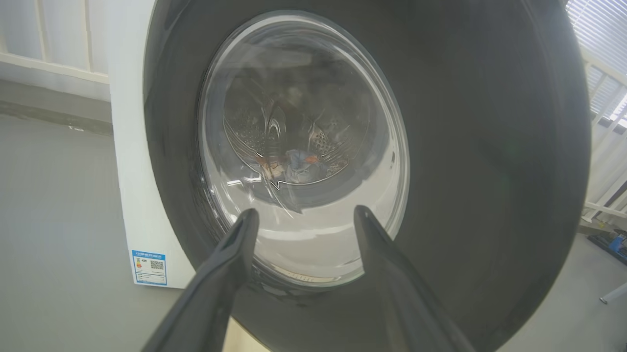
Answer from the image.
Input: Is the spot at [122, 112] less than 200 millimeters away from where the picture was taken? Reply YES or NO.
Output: NO
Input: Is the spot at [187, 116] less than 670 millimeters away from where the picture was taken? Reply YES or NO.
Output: YES
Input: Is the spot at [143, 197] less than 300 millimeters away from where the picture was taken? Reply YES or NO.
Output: NO
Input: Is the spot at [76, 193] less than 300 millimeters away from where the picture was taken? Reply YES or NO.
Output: NO
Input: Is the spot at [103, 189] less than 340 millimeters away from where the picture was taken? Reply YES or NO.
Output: NO
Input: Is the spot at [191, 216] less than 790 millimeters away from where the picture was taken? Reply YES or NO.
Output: YES
